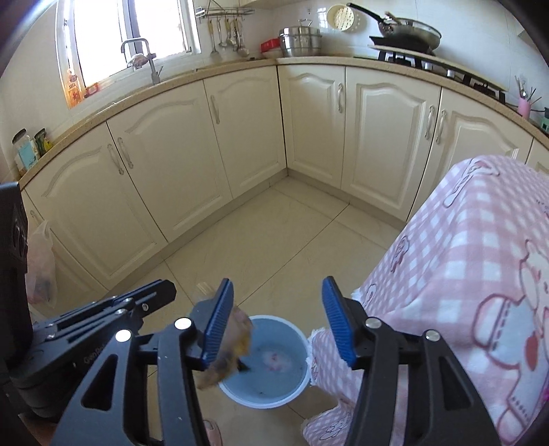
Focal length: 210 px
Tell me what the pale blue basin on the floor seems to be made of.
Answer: Plastic
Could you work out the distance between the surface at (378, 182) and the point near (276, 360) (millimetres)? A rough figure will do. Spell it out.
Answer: Eight hundred seventy-four millimetres
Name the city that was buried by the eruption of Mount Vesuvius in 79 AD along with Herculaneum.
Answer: Pompeii was buried along with Herculaneum.
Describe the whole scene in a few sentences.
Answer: Cream-coloured cabinets run around the corner of a kitchen, topped by a counter with a sink tap by a bright window and a pan on a stove. A pale blue basin sits on the beige tiled floor, with something blurry in front of it. Black gripper parts fill the lower foreground, and a pink and white checked cloth with a floral pattern hangs on the right.
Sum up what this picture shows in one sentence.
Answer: A kitchen with cream cabinets and a tiled floor is seen from above black gripper fingers, with a basin on the floor and a patterned cloth draped at the right.
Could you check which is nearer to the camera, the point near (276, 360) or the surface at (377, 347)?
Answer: The surface at (377, 347)
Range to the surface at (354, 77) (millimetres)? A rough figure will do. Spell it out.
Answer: Six hundred sixty-two millimetres
